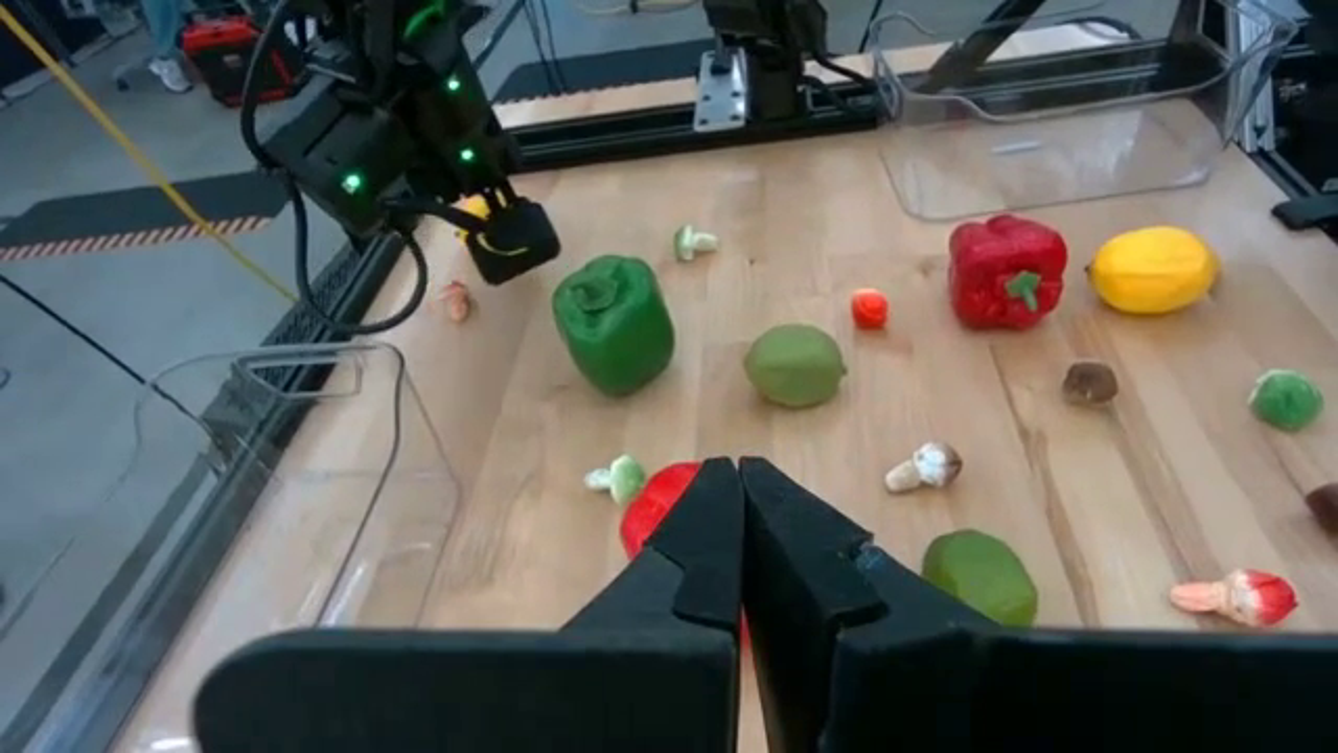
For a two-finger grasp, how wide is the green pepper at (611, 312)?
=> 0.066 m
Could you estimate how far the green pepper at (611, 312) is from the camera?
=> 0.421 m
